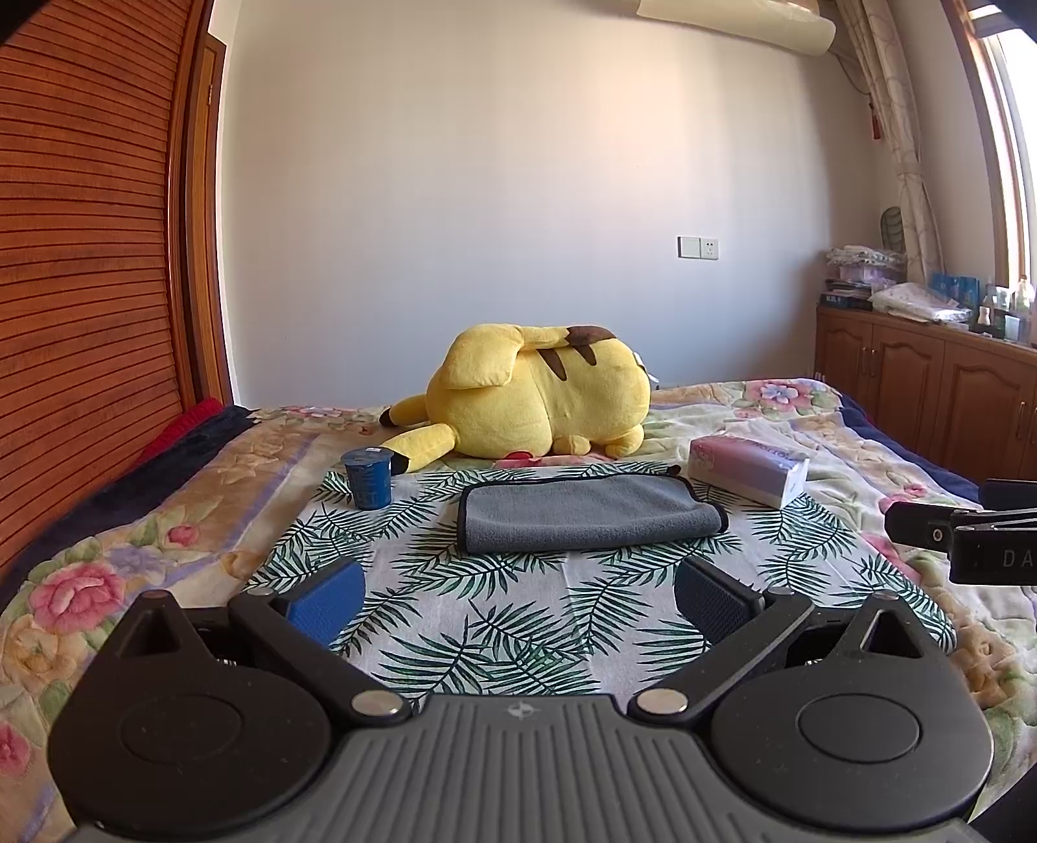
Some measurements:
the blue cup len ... 78mm
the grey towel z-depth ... 540mm
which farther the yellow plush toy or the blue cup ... the yellow plush toy
